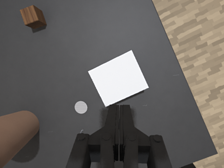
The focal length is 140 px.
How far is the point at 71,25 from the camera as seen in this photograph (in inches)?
9.17

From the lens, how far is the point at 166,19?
2.610ft

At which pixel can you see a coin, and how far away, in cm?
[81,107], 24.8 cm

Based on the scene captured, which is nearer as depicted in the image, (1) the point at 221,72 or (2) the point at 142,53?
(2) the point at 142,53

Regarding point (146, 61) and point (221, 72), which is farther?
point (221, 72)

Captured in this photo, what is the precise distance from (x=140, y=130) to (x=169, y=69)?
11.8 cm

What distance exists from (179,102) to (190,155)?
10.2cm

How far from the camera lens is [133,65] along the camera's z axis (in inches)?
7.51

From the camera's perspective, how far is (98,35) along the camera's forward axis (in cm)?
23.1

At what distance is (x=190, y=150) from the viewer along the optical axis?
24.0 cm

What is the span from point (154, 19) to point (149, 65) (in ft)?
0.245

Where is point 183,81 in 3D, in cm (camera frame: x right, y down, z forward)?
(12.1, -0.4, 22.6)

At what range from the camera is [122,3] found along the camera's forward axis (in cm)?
22.0

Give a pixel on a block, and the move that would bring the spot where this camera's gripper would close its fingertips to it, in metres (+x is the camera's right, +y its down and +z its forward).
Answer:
[118, 79], offset (0.003, -0.032, 0.080)

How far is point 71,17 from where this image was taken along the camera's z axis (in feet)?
0.758

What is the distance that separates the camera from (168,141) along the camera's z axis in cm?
24.2

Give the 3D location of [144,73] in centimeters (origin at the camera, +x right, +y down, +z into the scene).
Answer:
(5.6, -1.7, 23.1)

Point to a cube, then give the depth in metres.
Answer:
(33, 17), 0.213 metres

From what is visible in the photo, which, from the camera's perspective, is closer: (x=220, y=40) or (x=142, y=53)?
(x=142, y=53)

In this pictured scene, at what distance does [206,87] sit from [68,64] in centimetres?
88.2

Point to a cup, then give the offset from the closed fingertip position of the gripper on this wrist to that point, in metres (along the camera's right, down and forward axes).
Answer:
[0, 138], offset (-0.148, 0.044, 0.062)
